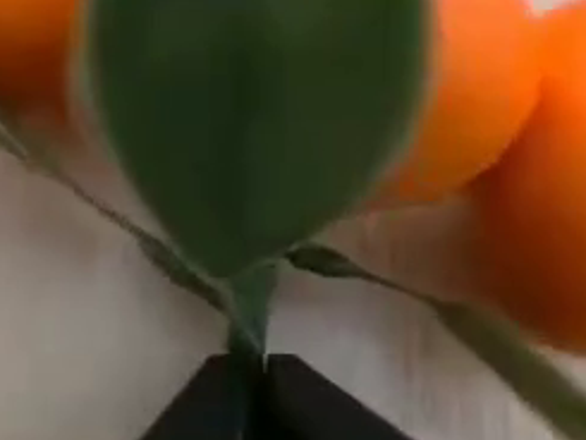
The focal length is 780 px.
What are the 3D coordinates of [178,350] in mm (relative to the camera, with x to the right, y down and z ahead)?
(-16, 18, 104)

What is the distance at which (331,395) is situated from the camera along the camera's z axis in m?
0.09

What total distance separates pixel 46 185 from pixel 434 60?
56mm

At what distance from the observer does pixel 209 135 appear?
79mm

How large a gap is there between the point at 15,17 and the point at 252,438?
5.6cm

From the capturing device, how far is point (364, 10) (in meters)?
0.07

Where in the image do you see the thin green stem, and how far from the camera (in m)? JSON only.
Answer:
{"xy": [247, 319], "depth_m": 0.100}

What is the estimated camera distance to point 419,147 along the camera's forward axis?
8.4 centimetres

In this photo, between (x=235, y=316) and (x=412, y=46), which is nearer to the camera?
(x=412, y=46)

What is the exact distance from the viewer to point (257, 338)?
0.10 metres

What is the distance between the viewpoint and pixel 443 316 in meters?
0.11

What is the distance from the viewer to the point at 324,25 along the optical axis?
0.07m

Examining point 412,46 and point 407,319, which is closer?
point 412,46

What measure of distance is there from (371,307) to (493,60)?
0.130ft

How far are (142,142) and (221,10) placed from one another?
1.6cm

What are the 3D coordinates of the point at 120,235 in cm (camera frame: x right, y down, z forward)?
(-2.4, 0.2, 10.6)

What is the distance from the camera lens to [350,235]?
109 millimetres
